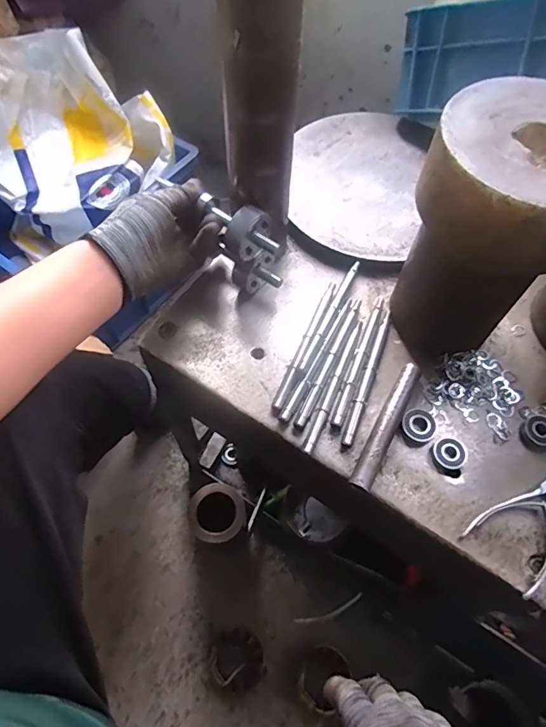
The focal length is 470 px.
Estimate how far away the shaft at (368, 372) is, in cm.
48.9
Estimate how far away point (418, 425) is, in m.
0.460
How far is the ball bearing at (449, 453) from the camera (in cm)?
45.5
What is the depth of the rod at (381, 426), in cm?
45.9
